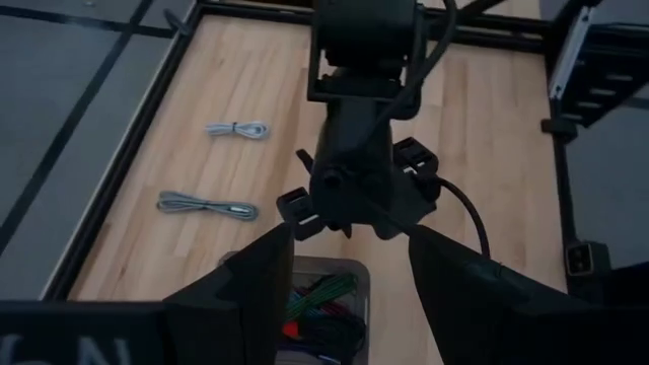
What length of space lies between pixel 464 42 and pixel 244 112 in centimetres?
46.7

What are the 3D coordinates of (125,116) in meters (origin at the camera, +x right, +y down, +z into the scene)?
(-1.006, -0.347, 1.625)

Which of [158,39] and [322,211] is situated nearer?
[322,211]

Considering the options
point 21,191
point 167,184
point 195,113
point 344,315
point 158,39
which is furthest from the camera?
point 158,39

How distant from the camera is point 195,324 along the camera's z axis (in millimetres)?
42

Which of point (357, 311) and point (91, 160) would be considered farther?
point (91, 160)

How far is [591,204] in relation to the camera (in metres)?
0.54

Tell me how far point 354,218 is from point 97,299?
0.46 metres

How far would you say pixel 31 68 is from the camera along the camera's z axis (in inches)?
69.35

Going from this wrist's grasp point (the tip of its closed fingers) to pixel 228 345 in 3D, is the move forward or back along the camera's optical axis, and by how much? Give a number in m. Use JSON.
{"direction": "back", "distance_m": 0.057}

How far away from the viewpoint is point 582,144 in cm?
59.3

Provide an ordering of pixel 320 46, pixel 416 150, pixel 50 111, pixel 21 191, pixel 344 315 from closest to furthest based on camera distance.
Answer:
pixel 320 46
pixel 416 150
pixel 344 315
pixel 21 191
pixel 50 111

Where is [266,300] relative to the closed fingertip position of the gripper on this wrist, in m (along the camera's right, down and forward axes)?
(-0.024, 0.007, -0.036)

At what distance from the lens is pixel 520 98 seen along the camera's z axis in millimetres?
613

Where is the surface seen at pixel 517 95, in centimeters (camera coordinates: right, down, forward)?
(36.1, -17.0, 61.5)

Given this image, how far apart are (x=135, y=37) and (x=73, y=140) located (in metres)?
0.69

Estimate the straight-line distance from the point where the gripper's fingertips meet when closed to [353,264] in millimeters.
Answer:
386

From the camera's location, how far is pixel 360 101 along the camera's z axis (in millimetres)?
233

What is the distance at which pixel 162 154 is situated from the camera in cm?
58.0

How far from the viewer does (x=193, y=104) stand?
622mm

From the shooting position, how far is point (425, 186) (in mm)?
298

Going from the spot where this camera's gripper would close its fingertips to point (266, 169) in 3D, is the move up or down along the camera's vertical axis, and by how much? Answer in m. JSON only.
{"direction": "up", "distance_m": 0.046}

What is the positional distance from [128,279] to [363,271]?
35.5cm

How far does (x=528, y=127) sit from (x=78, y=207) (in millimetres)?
1702

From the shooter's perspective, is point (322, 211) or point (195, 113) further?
point (195, 113)

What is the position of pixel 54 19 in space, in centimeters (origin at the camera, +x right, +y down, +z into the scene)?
(-160.2, -97.4, 191.0)

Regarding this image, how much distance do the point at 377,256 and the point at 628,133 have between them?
53.3 centimetres
